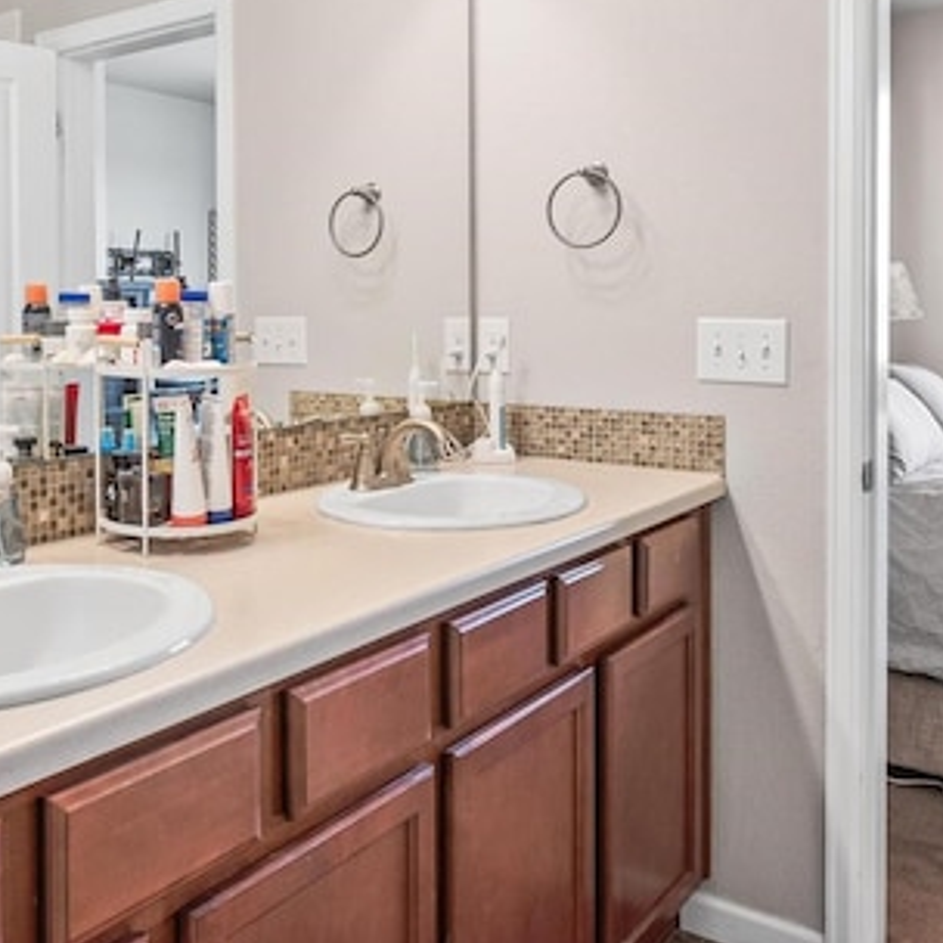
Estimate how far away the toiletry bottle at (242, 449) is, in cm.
153.7
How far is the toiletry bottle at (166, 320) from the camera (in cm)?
156.2
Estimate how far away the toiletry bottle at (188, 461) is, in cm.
146.6
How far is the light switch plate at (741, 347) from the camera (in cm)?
197.8
